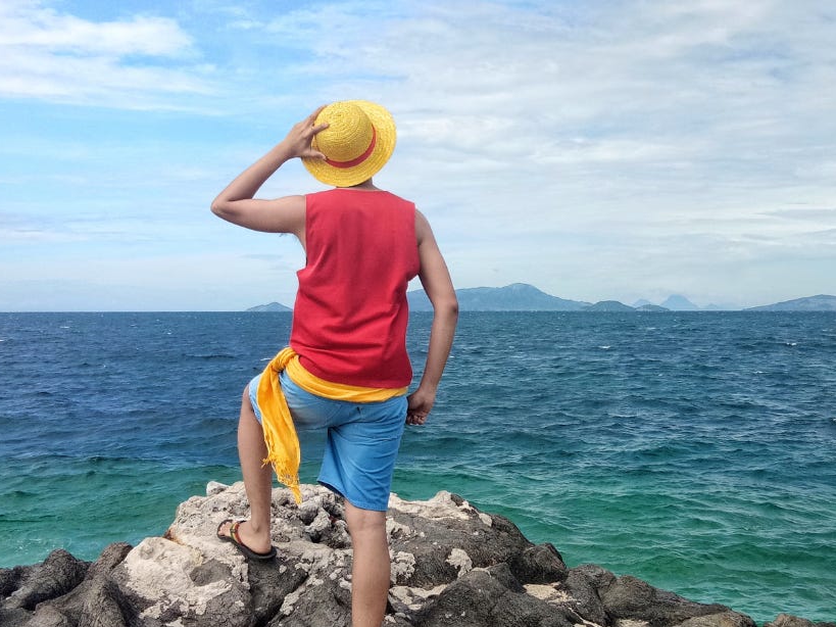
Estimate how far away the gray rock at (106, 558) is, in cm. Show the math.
Edge pixels: (89, 579), (126, 542)
Actual span ≈ 36.2 cm
Span in pixels = √((126 - 89)² + (579 - 542)²) = 52 px
Focal length ≈ 850 px
Depth = focal length × actual span / span in pixels = 850 × 36.2 / 52 = 591.7 cm
